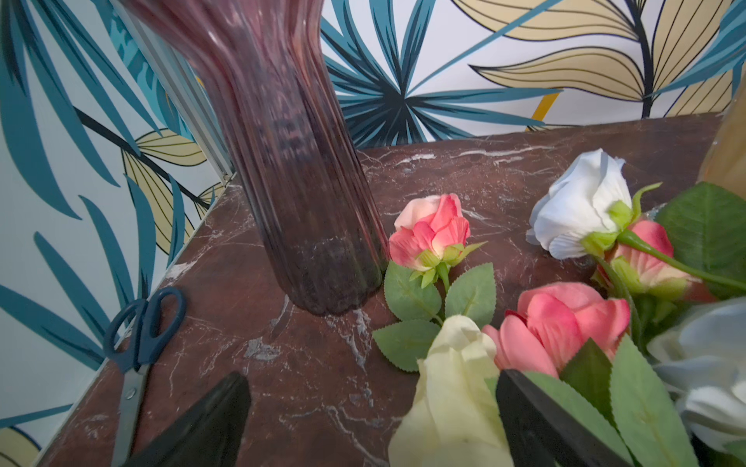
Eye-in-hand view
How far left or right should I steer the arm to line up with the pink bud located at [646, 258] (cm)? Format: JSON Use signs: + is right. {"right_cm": 18.3}
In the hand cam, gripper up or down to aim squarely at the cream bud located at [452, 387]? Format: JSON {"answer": "down"}
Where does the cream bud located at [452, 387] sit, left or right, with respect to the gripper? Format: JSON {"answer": "right"}
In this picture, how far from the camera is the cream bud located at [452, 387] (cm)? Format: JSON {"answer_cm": 11.8}
